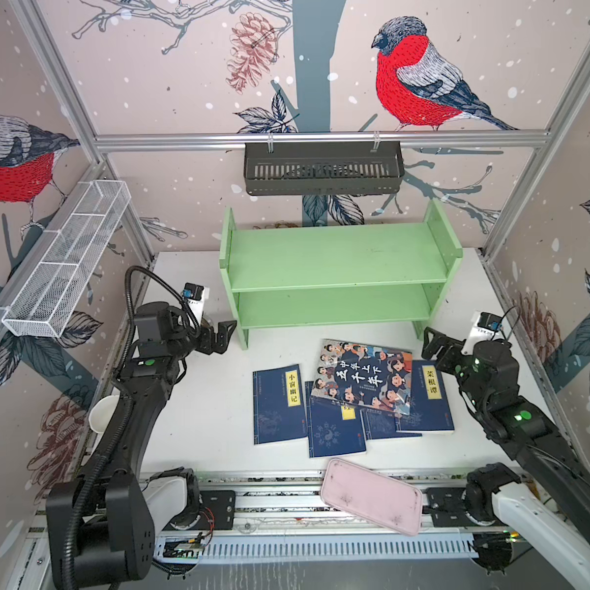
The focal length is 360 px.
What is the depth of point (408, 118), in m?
0.93
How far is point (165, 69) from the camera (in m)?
0.82
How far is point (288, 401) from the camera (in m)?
0.88
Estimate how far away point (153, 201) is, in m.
1.11
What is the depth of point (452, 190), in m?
1.09
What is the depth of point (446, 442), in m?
0.82
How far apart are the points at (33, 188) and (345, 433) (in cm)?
87.7
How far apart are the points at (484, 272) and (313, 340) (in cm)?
63.2
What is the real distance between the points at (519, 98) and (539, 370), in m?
0.72
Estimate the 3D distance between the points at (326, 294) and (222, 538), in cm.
58.5
